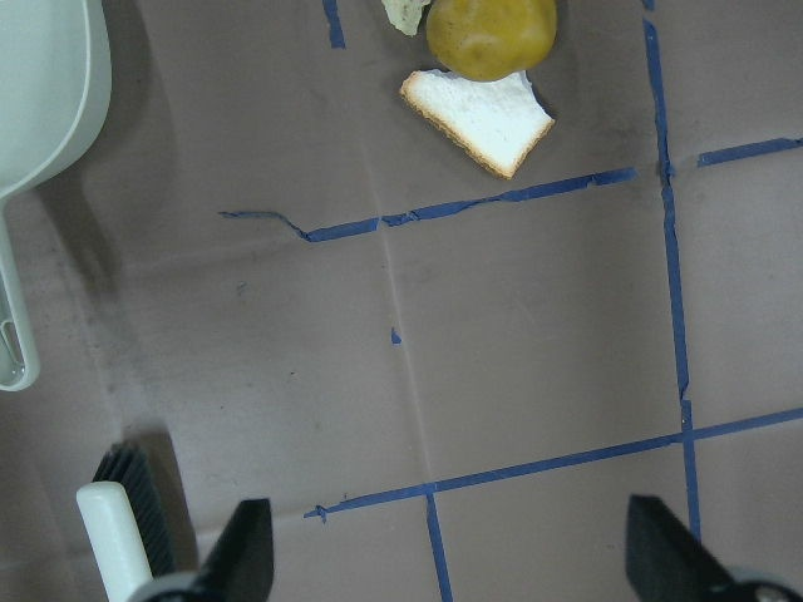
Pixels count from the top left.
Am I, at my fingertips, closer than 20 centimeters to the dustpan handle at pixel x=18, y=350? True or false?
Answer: False
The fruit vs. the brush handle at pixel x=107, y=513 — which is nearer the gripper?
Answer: The fruit
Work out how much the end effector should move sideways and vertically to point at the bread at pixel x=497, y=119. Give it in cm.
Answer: 5.8 centimeters to the right; 16.3 centimeters up
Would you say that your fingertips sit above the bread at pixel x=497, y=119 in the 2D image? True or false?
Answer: False
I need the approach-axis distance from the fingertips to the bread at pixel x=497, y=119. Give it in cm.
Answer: 30.3 centimeters
